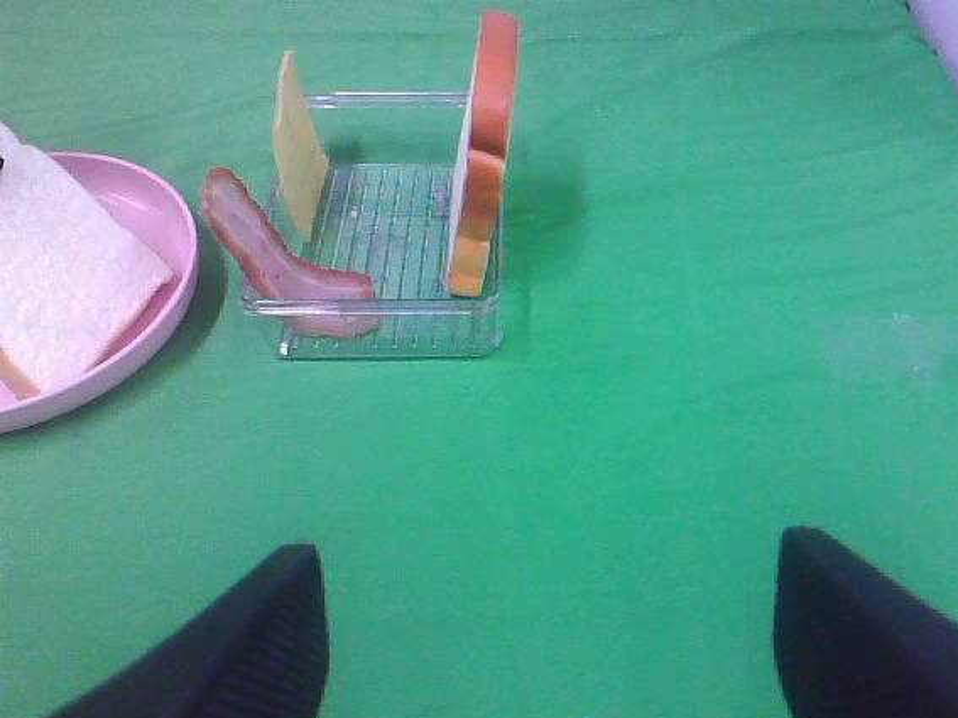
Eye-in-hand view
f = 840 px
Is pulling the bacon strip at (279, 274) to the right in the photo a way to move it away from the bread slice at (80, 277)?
yes
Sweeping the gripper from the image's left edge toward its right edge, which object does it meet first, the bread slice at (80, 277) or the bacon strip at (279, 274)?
the bread slice
